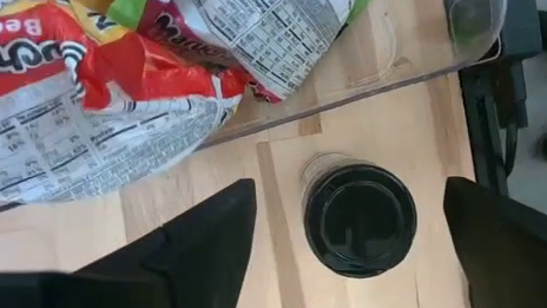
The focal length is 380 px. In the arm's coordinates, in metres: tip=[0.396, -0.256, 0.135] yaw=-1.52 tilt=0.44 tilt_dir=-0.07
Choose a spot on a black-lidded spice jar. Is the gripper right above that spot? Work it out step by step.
Black-lidded spice jar: at (360, 221)
Where the gripper would land: (343, 187)
Offset right in the image: about 0.006 m
Offset up in the image: about -0.013 m
Image right, in the arm's axes = (cos(yaw), sin(yaw)) = (cos(-1.52), sin(-1.52)) = (0.051, -0.999)
Image up, in the arm's axes = (-sin(yaw), cos(yaw)) = (0.999, 0.051)
Move = offset right * image right + offset up * image up = 0.006 * (0.051, -0.999) + (-0.013) * (0.999, 0.051) = (-0.013, -0.007) m
New position = tip + move = (0.396, -0.256) + (-0.013, -0.007) = (0.383, -0.263) m
Length of the move = sqrt((-0.013)^2 + (-0.007)^2) = 0.015 m
Lined up (within 0.02 m)? 0.015 < 0.02, so yes
